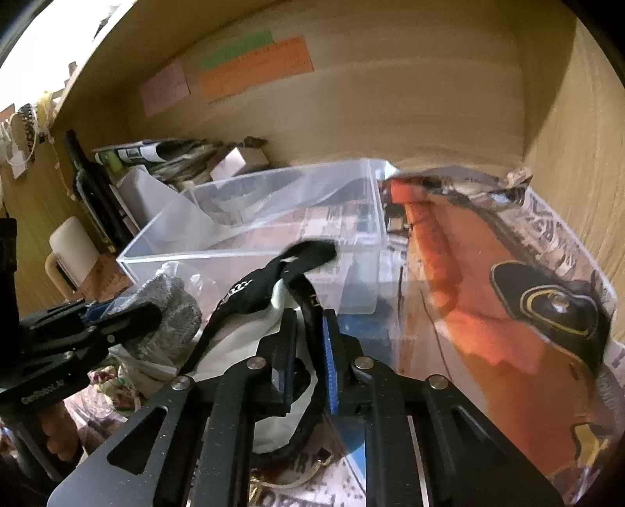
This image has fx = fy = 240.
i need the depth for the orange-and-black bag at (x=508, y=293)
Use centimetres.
15.6 cm.
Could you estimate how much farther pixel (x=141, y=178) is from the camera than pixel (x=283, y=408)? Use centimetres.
25.6 cm.
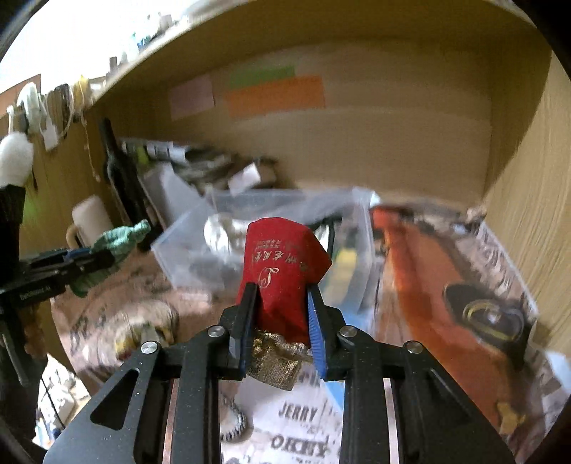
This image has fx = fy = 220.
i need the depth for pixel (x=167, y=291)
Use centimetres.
28.9 cm.
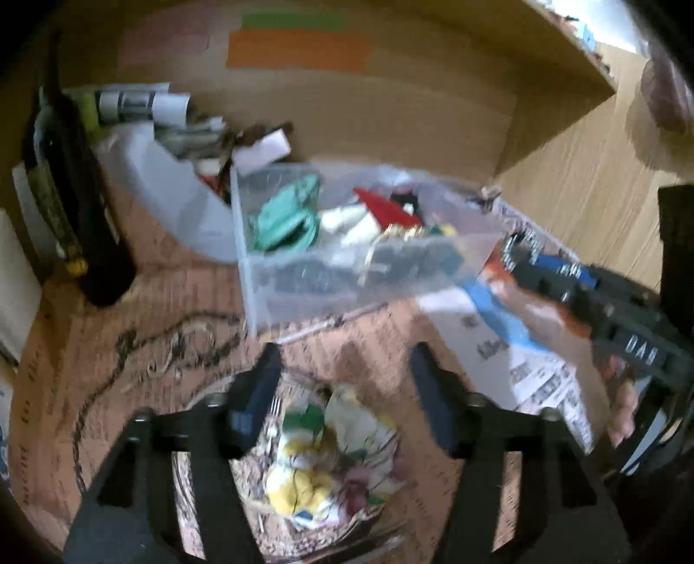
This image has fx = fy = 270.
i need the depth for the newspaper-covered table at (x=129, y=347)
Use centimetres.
16.1 cm.
